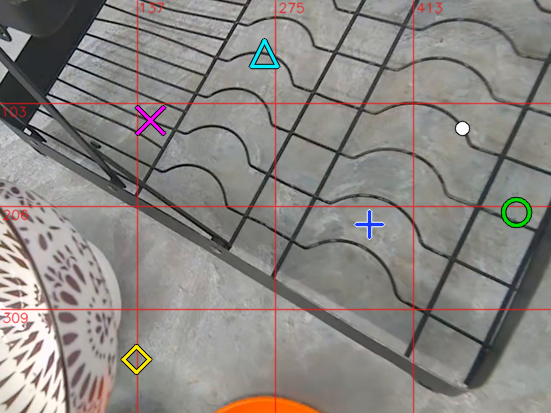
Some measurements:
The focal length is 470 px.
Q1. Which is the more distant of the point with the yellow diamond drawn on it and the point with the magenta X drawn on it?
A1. the point with the magenta X drawn on it

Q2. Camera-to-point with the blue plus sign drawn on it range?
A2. approximately 36.6 cm

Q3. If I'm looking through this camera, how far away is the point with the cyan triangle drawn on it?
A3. approximately 41.7 cm

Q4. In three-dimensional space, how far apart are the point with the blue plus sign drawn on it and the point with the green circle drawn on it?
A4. approximately 8.7 cm

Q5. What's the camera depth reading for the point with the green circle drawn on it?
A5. approximately 35.8 cm

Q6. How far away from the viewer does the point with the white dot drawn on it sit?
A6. approximately 36.4 cm

